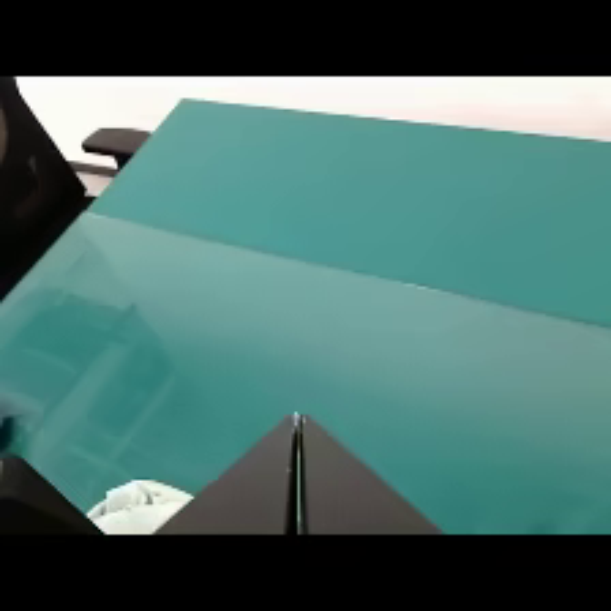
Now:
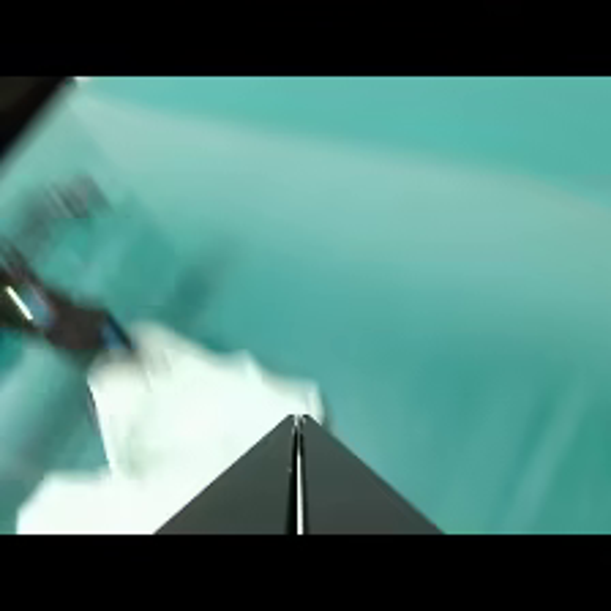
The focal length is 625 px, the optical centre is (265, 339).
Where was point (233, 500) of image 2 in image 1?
on the gripper
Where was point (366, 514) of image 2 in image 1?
on the gripper
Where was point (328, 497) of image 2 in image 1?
on the gripper
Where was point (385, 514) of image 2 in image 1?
on the gripper
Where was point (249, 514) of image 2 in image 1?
on the gripper
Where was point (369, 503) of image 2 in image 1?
on the gripper
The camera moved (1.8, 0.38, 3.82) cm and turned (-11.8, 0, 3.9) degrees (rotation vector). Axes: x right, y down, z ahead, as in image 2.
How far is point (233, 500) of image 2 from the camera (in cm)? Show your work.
Same point in image 1: it moves with the camera, so can't triangulate
Depth ≈ 11.6 cm
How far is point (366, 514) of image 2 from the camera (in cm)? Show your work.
Same point in image 1: it moves with the camera, so can't triangulate
Depth ≈ 10.9 cm
